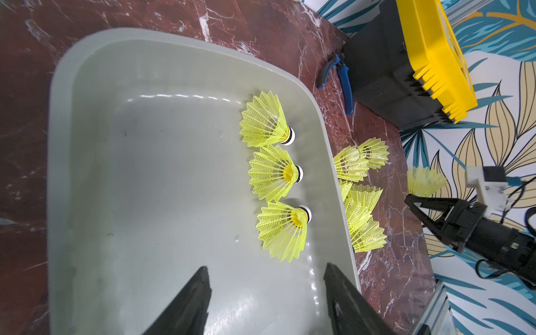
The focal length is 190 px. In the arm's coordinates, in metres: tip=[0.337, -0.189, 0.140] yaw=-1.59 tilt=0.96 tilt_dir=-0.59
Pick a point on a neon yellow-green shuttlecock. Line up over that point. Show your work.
Neon yellow-green shuttlecock: at (373, 148)
Where the gripper would land: (193, 250)
Gap right in the image ≈ 0.328 m
Gap up in the image ≈ 0.165 m
Image right, in the arm's axes = (cos(yaw), sin(yaw)) = (cos(-1.59), sin(-1.59)) = (-0.019, -1.000)
Image up, in the arm's axes = (-sin(yaw), cos(yaw)) = (1.000, -0.019)
Move = gap right × image right + gap up × image up = 0.328 × (-0.019, -1.000) + 0.165 × (1.000, -0.019) = (0.159, -0.331) m
Goal = tip + move = (0.337, -0.189) + (0.159, -0.331) = (0.496, -0.520) m
Length of the move = √(0.159² + (-0.331)²) = 0.367 m
Lined up already (within 0.02 m)? 0.367 ≥ 0.02, so no
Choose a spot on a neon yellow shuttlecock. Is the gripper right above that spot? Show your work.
Neon yellow shuttlecock: at (283, 221)
Where the gripper would land: (193, 250)
Gap right in the image ≈ 0.105 m
Gap up in the image ≈ 0.027 m
Image right, in the arm's axes = (cos(yaw), sin(yaw)) = (cos(-1.59), sin(-1.59)) = (-0.019, -1.000)
Image up, in the arm's axes = (-sin(yaw), cos(yaw)) = (1.000, -0.019)
Move = gap right × image right + gap up × image up = 0.105 × (-0.019, -1.000) + 0.027 × (1.000, -0.019) = (0.025, -0.106) m
Goal = tip + move = (0.337, -0.189) + (0.025, -0.106) = (0.362, -0.295) m
Length of the move = √(0.025² + (-0.106)²) = 0.109 m
Lined up (within 0.02 m)? 0.109 ≥ 0.02, so no
